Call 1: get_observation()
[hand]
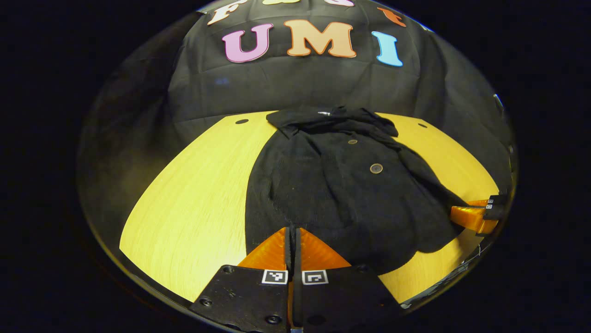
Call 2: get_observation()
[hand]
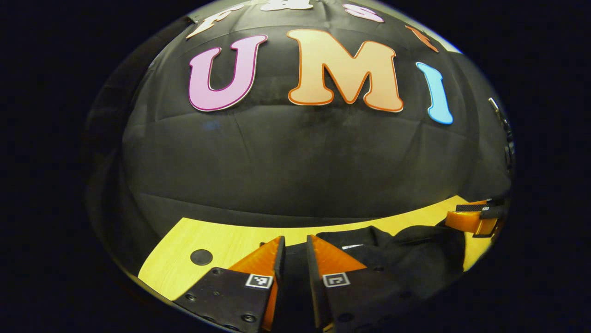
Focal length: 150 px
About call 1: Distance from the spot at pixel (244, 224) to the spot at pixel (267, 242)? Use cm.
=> 6.7 centimeters.
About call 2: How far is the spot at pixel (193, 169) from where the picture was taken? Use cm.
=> 34.7 centimeters.
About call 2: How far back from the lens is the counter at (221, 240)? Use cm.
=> 23.9 centimeters.
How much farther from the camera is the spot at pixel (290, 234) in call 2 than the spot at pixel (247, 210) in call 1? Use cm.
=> 11.1 centimeters.
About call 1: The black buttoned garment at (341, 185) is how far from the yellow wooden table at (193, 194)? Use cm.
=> 23.8 centimeters.
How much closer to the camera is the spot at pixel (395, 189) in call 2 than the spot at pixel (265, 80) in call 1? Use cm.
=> 20.6 centimeters.
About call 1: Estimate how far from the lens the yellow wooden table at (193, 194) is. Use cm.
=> 20.0 centimeters.
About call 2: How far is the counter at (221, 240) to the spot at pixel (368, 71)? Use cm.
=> 57.9 centimeters.
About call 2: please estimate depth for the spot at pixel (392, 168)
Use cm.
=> 36.9 centimeters.
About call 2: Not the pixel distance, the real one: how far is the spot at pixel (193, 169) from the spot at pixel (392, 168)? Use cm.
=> 58.4 centimeters.
